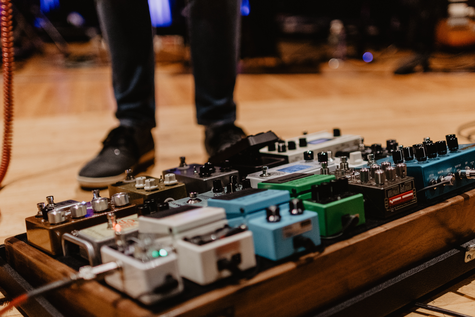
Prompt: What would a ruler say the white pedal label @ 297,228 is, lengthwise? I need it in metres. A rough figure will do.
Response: 0.03 meters

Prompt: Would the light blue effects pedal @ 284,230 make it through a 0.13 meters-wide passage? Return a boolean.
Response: true

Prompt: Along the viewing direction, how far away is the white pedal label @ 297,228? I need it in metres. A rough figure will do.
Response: 0.68 meters

